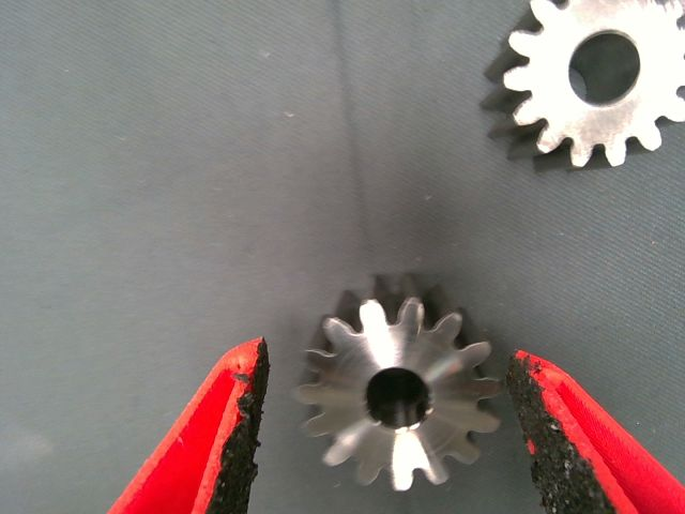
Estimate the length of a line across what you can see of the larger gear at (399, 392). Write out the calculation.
True size ≈ 4.4 cm
Opposite edges: (378, 302), (418, 468)
Size in pixels = √((418 − 378)² + (468 − 302)²) = 171 px
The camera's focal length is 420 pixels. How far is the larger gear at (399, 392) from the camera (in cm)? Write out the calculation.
Depth = focal length × true size / size in pixels = 420 × 4.4 / 171 = 10.8 cm
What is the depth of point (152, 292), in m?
0.141
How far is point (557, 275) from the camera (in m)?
0.128
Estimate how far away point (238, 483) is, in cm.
6.8
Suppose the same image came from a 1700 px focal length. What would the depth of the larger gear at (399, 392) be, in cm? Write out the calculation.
Depth = focal length × true size / size in pixels = 1700 × 4.4 / 171 = 43.7 cm
